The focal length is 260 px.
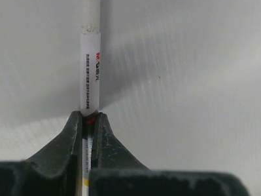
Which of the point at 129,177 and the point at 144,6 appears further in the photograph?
the point at 144,6

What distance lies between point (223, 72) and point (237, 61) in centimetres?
1.1

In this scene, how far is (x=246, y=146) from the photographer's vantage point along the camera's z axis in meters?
0.221

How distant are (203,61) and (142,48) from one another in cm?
4.4

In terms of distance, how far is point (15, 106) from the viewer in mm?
137

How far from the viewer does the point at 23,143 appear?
149 millimetres

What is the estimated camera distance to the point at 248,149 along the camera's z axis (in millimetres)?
223

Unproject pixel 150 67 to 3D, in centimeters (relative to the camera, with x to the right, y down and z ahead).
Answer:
(1.2, -1.8, 15.5)

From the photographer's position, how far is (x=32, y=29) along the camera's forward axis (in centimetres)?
12.2

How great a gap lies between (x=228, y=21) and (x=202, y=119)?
0.069 metres

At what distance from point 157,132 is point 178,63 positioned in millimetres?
50

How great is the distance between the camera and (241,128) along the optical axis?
209mm

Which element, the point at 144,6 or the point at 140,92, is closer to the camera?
the point at 144,6

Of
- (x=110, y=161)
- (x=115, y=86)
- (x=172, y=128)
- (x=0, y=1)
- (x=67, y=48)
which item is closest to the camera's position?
(x=110, y=161)

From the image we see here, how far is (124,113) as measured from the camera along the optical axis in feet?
0.539

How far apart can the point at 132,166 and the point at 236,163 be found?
0.580ft

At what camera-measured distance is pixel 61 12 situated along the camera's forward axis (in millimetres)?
123

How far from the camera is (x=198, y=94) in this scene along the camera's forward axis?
0.178 m

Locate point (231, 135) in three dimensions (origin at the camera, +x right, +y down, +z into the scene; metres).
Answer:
(0.077, 0.029, 0.208)

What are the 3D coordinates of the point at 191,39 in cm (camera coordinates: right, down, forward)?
(3.6, -3.5, 15.6)

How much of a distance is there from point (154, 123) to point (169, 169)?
0.158 feet

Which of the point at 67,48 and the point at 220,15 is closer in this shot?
the point at 67,48

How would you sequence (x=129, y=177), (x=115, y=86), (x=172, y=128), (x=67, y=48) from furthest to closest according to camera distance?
1. (x=172, y=128)
2. (x=115, y=86)
3. (x=67, y=48)
4. (x=129, y=177)
